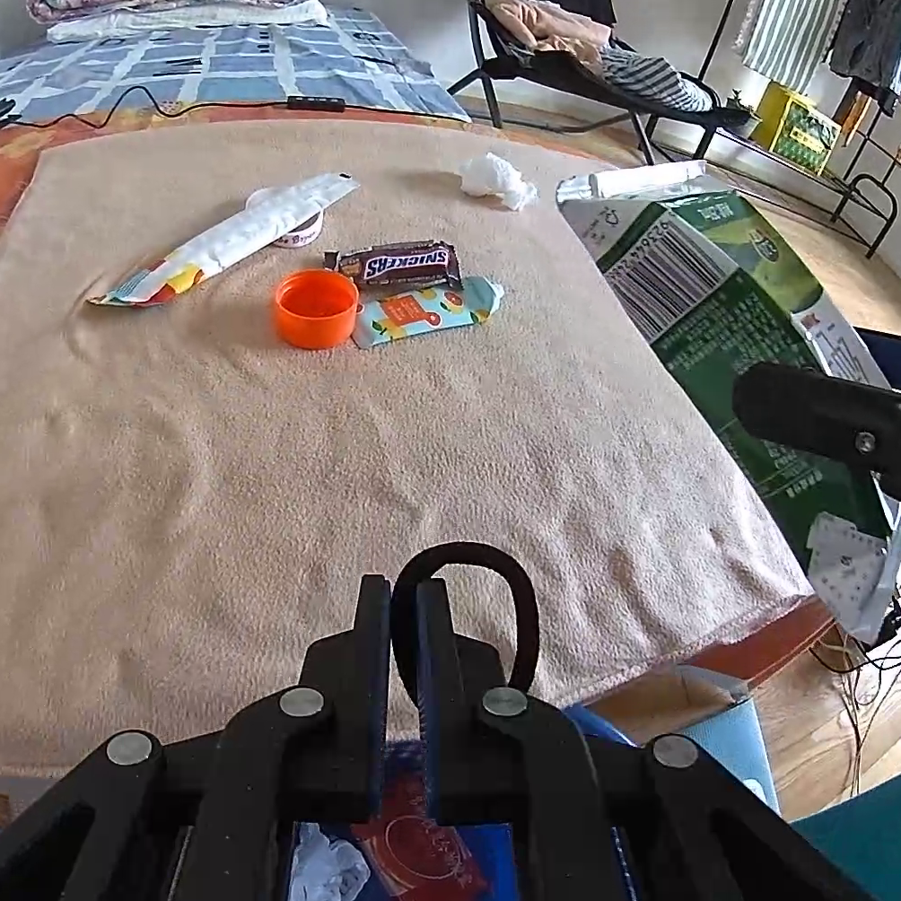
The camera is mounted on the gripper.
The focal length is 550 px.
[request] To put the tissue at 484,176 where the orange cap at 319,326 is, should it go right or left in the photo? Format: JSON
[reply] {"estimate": "left"}
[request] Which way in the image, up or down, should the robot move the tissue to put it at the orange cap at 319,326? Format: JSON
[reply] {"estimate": "down"}
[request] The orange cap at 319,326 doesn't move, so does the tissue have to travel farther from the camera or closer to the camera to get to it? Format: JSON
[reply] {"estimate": "closer"}
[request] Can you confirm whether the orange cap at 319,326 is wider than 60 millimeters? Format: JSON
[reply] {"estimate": false}
